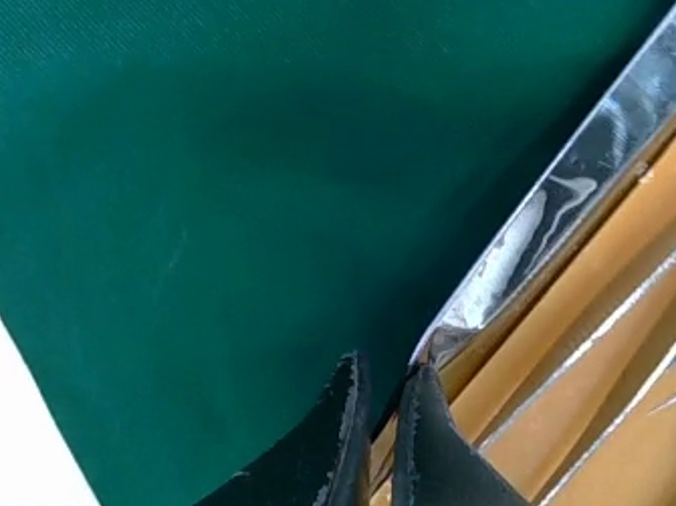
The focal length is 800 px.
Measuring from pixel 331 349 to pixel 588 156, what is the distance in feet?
0.209

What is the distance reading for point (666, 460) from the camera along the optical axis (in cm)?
17.0

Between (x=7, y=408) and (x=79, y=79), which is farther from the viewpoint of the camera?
(x=7, y=408)

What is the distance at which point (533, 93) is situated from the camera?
14.7cm

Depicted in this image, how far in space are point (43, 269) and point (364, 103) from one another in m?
0.069

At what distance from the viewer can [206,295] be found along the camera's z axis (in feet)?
0.524

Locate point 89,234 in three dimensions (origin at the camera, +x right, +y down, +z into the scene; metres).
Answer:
(-0.047, -0.003, 0.156)

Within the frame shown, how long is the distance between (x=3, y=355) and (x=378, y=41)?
0.317 feet

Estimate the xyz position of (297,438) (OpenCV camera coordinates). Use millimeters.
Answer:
(-5, 24, 103)

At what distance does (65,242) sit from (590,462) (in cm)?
11.9

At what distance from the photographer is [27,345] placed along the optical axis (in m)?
0.164

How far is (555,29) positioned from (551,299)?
5.2cm

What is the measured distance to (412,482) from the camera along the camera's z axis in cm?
8.6

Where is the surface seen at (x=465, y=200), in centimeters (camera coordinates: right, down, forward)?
(2.5, -1.0, 15.4)

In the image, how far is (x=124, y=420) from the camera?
168mm

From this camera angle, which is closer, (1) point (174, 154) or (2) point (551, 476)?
(1) point (174, 154)

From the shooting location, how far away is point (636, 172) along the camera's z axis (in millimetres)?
149

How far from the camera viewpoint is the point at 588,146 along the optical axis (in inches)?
5.76

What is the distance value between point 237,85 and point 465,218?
4.9 cm

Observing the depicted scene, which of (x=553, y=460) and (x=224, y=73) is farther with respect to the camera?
(x=553, y=460)

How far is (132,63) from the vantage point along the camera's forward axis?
0.482 ft
